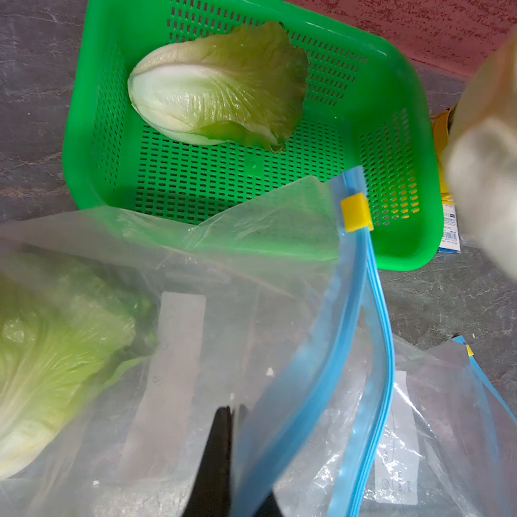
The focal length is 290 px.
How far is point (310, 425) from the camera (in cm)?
8.0
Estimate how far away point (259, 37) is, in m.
0.29
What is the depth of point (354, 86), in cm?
38.9
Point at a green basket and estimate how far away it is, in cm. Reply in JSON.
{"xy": [365, 124], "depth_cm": 41.0}
